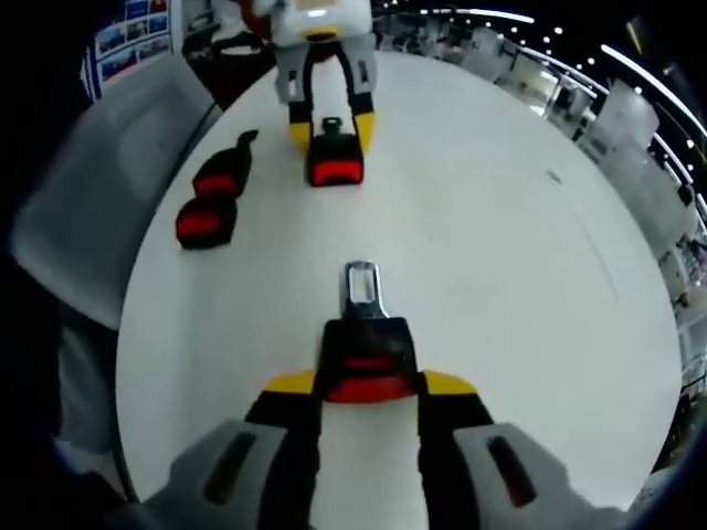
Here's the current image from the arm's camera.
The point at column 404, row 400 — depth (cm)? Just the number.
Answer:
12.3
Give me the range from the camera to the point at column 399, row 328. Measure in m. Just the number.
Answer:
0.129
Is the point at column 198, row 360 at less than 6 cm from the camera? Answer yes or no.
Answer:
no
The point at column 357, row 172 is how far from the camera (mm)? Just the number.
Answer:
200
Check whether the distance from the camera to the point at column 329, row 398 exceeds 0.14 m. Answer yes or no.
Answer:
no
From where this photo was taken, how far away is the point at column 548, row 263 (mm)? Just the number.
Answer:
189
